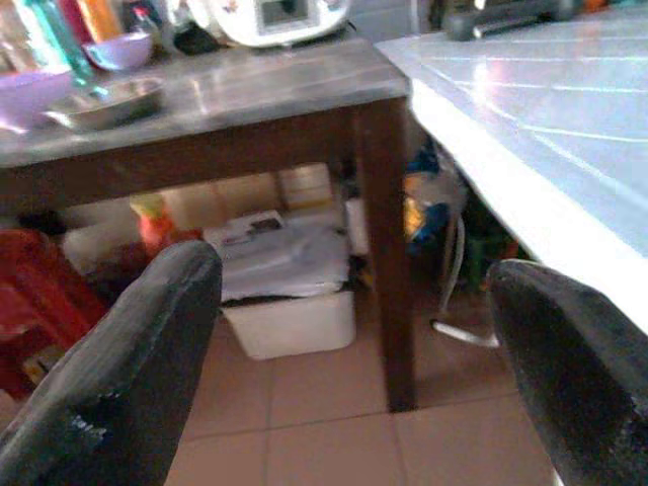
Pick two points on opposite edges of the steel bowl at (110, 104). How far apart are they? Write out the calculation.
True size: about 13.0 cm
Endpoints: (52, 117), (161, 94)
Size in pixels = sqrt((161 - 52)^2 + (117 - 94)^2) = 111 px
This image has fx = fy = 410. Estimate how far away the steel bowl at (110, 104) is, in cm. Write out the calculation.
Distance = focal length * true size / size in pixels = 410 * 13.0 / 111 = 48.0 cm
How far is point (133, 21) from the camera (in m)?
0.951
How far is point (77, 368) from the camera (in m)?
0.060
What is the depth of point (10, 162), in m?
0.517
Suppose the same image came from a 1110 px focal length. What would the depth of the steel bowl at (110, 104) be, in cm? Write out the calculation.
Distance = focal length * true size / size in pixels = 1110 * 13.0 / 111 = 130.0 cm
